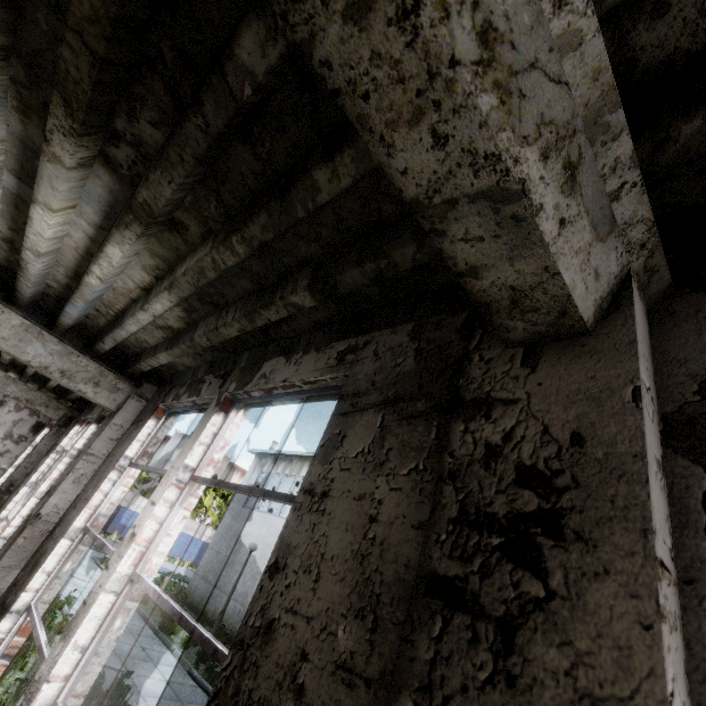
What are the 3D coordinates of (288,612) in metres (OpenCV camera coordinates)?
(-0.27, 1.08, 1.53)

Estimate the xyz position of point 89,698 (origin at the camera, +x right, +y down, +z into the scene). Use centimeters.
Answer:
(-478, 626, 667)

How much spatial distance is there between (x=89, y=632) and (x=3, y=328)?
3917 mm

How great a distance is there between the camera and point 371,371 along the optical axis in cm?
223

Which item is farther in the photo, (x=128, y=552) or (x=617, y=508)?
(x=128, y=552)

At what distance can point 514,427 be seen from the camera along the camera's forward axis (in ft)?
3.69

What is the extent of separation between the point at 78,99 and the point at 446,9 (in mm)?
2032

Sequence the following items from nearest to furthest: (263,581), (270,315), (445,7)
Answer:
(445,7), (263,581), (270,315)

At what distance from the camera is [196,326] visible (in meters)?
3.72

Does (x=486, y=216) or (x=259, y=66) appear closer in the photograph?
(x=486, y=216)

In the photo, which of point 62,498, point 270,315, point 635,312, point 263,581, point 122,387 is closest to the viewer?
point 635,312

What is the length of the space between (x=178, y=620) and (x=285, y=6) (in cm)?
280

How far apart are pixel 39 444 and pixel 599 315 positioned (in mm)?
11937

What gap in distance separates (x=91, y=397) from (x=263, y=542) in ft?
47.8

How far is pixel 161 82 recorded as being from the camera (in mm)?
1769

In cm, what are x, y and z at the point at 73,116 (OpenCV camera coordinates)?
(-149, -126, 192)

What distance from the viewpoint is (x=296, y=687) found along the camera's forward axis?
51.6 inches

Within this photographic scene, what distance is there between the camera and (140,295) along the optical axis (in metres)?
3.69

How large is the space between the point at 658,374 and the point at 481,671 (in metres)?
1.02

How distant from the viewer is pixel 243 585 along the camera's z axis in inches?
640

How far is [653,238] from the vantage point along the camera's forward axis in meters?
1.19

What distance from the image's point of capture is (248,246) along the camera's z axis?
88.7 inches
